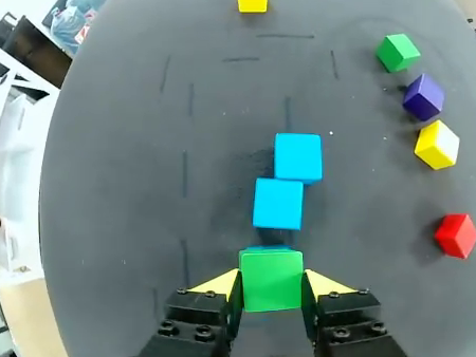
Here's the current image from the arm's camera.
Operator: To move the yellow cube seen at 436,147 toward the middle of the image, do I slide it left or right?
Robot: left
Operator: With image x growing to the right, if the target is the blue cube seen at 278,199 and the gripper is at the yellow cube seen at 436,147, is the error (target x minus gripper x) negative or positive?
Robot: negative
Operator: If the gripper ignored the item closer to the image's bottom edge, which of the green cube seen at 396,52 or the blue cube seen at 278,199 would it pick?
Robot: the green cube
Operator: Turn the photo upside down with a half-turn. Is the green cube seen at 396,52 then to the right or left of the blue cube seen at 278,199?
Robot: left
